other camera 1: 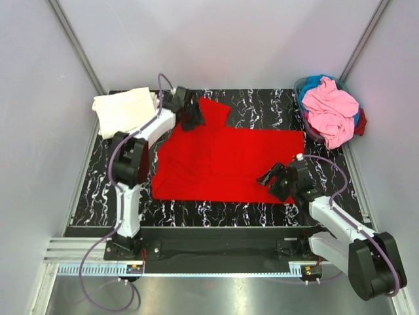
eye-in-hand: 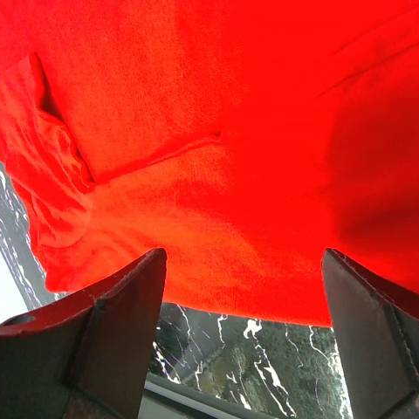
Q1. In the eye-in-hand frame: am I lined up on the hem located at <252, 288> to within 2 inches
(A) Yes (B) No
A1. (B)

